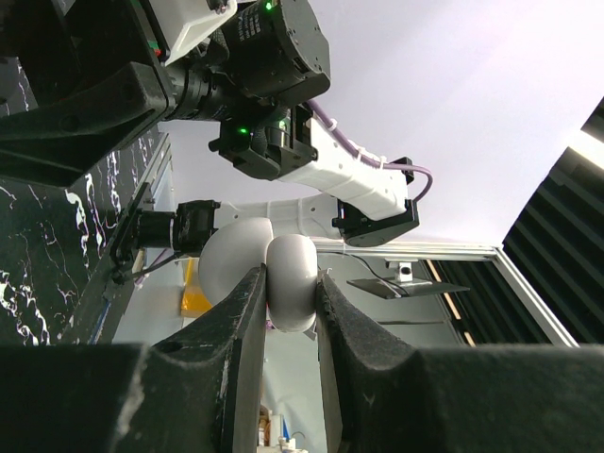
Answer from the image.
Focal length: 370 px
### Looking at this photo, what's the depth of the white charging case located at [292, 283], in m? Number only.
0.136

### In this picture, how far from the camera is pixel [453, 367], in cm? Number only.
3.6

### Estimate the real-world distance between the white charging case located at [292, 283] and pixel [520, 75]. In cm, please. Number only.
85.0

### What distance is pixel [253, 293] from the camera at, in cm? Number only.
11.4

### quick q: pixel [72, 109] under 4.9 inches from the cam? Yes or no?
No

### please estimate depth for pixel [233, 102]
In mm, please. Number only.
282

